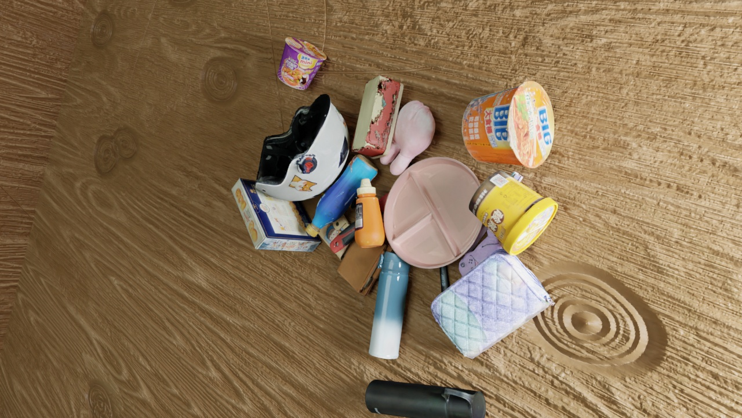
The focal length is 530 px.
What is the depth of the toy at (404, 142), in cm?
114.5
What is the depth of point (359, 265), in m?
1.184
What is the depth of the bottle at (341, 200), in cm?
122.3
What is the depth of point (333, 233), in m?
1.257
